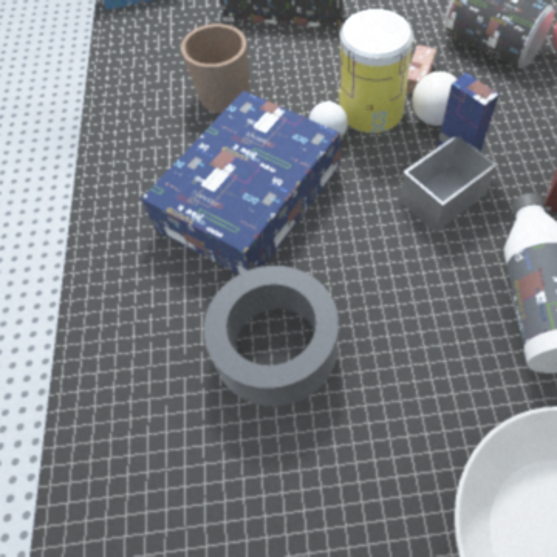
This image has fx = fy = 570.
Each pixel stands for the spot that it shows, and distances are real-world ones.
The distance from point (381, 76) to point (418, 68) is 119mm.
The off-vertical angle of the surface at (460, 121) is 0°.
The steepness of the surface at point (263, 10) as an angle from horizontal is 90°.
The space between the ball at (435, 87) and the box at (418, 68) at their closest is 11mm.
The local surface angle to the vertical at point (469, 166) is 0°.
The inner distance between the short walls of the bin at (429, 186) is 73mm.
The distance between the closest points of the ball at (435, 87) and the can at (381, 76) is 8mm.
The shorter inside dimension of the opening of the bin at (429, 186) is 50mm.
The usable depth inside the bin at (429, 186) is 46mm.
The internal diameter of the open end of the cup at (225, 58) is 63mm.
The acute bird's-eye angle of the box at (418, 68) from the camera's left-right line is 69°.
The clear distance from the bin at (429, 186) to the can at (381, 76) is 79mm.
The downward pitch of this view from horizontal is 59°.
